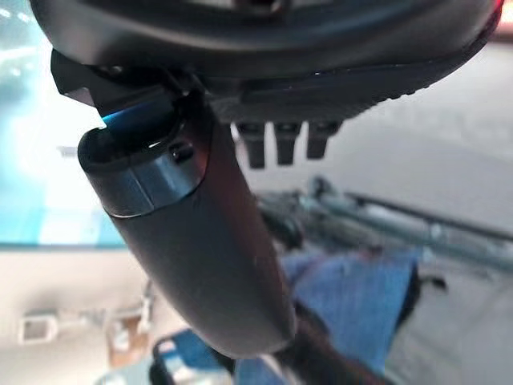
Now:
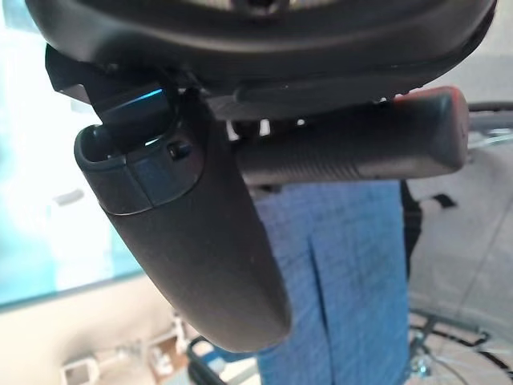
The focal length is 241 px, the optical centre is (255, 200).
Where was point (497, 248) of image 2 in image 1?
[468, 340]
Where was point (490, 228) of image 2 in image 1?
[468, 321]
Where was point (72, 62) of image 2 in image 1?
on the gripper
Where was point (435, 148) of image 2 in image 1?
moved
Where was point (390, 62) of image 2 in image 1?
on the gripper
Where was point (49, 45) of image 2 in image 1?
on the gripper
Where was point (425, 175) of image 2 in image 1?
moved
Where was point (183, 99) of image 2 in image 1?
on the gripper
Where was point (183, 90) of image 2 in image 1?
on the gripper
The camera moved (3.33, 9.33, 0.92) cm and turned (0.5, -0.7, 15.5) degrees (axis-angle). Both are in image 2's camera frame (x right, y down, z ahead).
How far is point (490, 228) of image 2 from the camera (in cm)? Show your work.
Match in image 1: (468, 321)
Lens distortion: small
Corrected for the turn = (468, 321) rotated by (-0.5, 0.7, -15.5) degrees = (499, 262)
Disparity in y = 262 - 228 = 34 px
Pixels from centre = 262 - 200 = 62 px
Depth = (focal length × move down - pixels from centre × move ahead) / disparity = (241 × 9.33 - 62 × 0.92) / 34 = (2248.53 - 57.04) / 34 = 2191.49 / 34 = 64.5 cm
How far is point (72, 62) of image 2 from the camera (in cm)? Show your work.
Match in image 1: it moves with the camera, so can't triangulate
Depth by eye ≈ 5.0 cm
